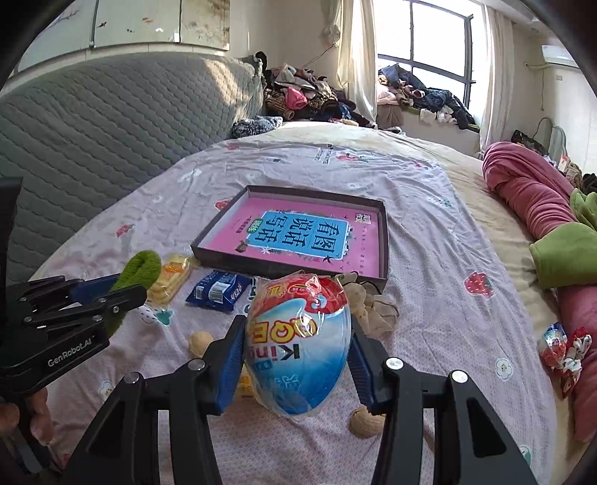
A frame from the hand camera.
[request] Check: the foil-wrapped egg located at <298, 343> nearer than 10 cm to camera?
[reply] Yep
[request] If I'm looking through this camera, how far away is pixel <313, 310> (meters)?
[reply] Approximately 0.092 m
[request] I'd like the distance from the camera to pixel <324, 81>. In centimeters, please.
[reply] Approximately 166.5 cm
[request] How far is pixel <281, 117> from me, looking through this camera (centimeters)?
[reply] Approximately 136.5 cm
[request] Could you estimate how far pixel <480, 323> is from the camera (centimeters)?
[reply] Approximately 23.8 cm
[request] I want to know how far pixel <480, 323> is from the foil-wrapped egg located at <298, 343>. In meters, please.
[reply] Approximately 0.308 m
